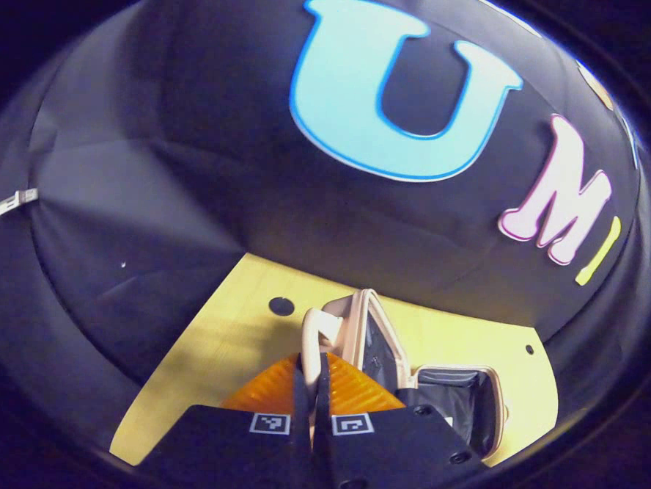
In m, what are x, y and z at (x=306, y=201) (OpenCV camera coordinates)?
(-0.025, -0.065, 0.308)

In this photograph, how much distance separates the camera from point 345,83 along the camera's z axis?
0.598ft

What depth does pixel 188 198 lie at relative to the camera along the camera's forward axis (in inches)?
12.67

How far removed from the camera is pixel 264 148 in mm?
257

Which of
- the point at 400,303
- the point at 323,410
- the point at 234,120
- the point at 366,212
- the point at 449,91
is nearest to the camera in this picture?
the point at 323,410

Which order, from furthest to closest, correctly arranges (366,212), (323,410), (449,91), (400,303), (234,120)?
(400,303) > (366,212) > (234,120) > (449,91) > (323,410)

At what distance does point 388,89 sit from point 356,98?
0.035 m

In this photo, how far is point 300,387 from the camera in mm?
91

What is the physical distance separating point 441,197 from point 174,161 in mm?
382

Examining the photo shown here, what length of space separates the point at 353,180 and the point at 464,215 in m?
0.171

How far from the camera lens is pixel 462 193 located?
0.266 meters

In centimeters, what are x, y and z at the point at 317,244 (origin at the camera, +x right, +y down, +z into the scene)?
(-1.2, 0.1, 36.3)

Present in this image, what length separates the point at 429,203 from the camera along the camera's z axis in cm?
28.7

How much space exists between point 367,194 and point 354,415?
10.63 inches

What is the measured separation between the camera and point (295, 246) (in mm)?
371

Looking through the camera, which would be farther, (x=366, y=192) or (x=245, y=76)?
(x=366, y=192)

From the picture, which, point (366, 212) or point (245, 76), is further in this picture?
point (366, 212)

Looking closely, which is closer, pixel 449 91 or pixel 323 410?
pixel 323 410

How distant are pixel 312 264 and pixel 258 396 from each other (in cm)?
32.0

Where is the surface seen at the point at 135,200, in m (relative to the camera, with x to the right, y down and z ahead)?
(-0.335, -0.091, 0.308)

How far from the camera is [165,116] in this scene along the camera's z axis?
0.723 ft

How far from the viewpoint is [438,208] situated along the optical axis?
0.954 feet

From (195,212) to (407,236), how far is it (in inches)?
13.36
